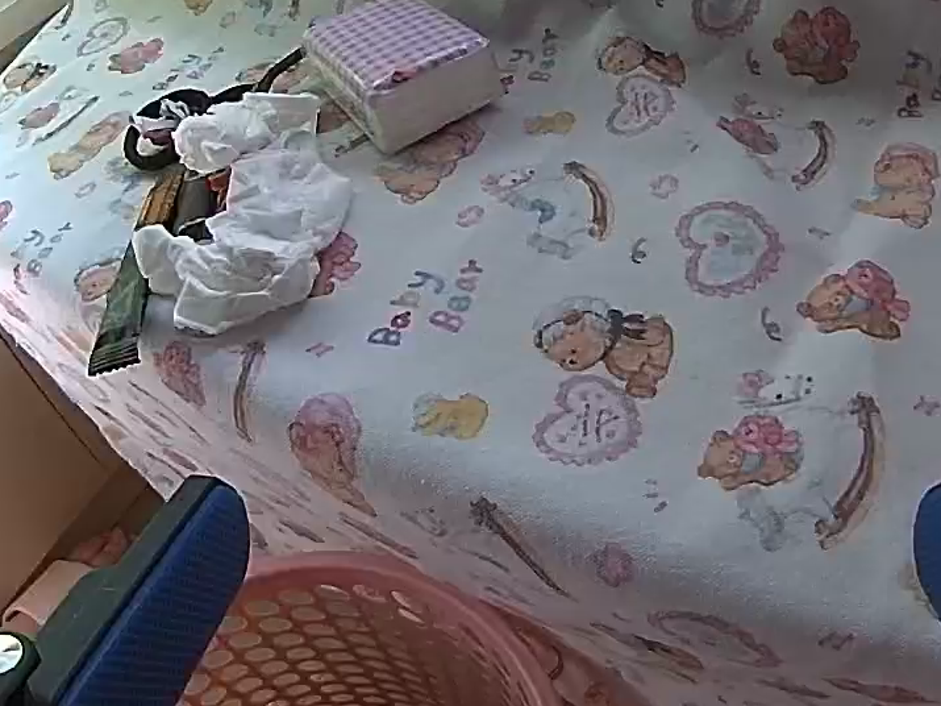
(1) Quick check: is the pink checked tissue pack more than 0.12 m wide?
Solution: No
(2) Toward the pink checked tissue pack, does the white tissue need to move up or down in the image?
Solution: up
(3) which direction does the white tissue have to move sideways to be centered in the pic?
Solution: right
